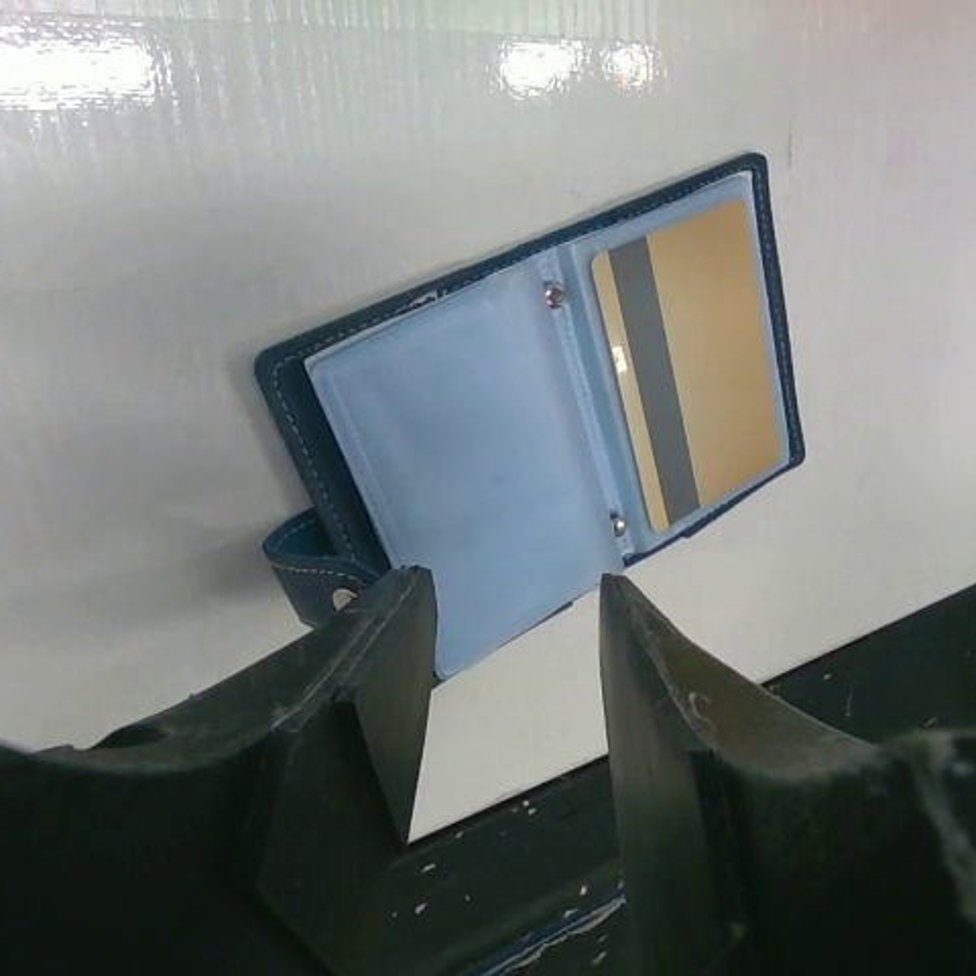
<question>Does reaching the tan credit card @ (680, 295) mean moving the hand left or right? Answer in a sentence.</question>
<answer>Horizontally, the tan credit card is offset from the gripper to the right.</answer>
<question>I need the approach-axis distance from the fingertips to the card holder @ (525, 421). Answer in a sentence.</question>
<answer>The card holder @ (525, 421) lies ahead of the gripper tips, along the gripper axis, by 6.5 cm.</answer>
<question>After a 20 cm push forward along its pointing axis, is the end effector still shy of the tan credit card? Answer yes or no.</question>
<answer>no</answer>
